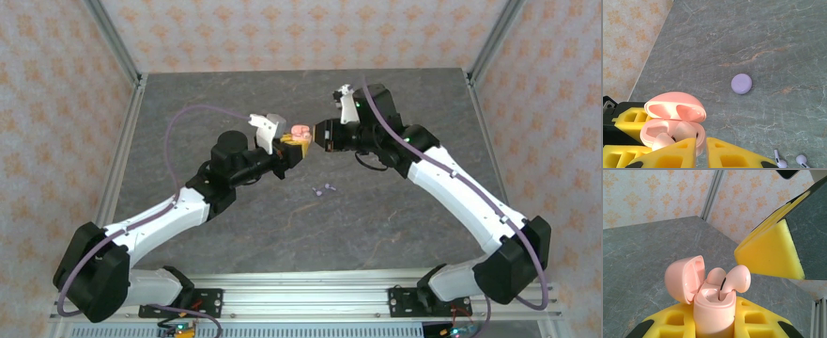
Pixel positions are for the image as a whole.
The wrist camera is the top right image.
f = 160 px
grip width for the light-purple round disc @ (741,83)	4.8 centimetres
